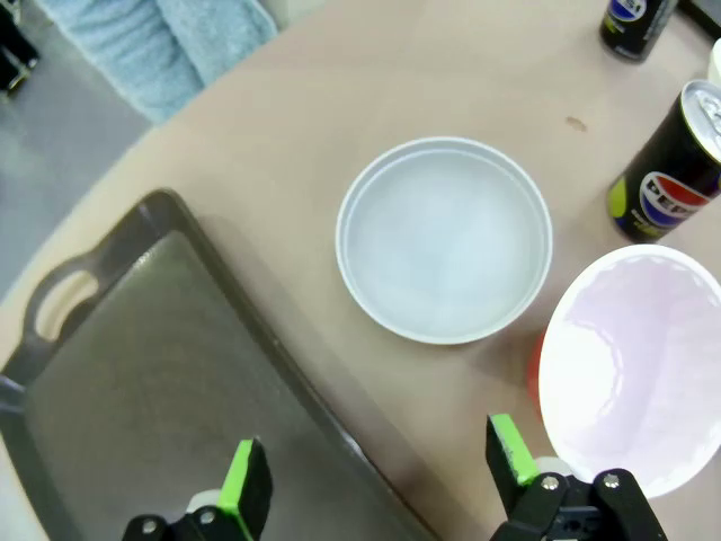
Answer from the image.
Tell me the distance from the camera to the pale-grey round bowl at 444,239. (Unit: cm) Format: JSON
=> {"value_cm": 25.0}
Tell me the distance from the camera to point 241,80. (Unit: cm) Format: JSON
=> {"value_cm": 31.0}
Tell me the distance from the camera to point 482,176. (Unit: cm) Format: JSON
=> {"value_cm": 22.1}
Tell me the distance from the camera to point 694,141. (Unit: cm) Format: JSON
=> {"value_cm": 13.0}
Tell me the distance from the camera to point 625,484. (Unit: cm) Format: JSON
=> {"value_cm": 7.8}
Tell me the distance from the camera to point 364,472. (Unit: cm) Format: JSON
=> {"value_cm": 22.4}
